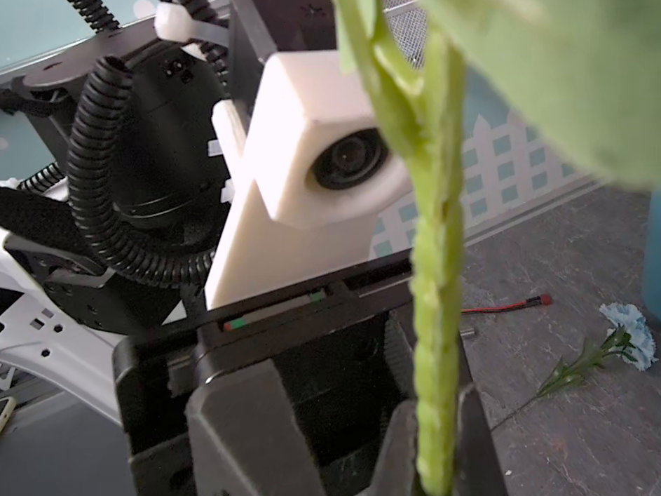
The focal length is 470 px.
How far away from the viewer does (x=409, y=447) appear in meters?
0.083

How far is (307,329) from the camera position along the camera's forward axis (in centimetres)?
14.3

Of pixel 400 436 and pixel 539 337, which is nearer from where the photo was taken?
pixel 400 436

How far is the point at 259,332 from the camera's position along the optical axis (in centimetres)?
14.3

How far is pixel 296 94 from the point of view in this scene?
93mm

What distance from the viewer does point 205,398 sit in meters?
0.129

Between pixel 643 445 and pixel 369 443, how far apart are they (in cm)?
43.6

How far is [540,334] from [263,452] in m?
0.541

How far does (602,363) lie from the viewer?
1.717ft

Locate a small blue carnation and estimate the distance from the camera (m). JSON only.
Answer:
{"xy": [637, 333], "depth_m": 0.482}

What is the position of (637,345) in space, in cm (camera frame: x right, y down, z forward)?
(34.2, 10.3, 48.9)

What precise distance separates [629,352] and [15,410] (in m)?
0.867

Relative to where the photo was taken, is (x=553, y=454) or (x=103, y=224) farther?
(x=553, y=454)

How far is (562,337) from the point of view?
56.3 centimetres

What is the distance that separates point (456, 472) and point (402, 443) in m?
0.011

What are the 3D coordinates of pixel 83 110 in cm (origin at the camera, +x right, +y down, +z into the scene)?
(-6.8, -3.7, 14.5)

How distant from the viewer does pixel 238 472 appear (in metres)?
0.119

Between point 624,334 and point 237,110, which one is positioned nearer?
point 237,110
